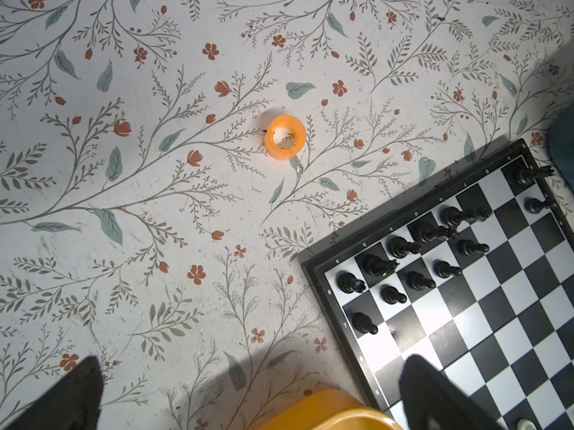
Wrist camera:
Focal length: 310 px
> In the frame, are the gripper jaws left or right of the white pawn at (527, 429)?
Left.
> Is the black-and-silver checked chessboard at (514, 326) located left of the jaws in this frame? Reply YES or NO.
NO.
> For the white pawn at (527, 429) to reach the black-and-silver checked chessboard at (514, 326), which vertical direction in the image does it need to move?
Up.
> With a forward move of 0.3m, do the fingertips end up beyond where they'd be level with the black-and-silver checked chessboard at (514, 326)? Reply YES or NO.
YES.
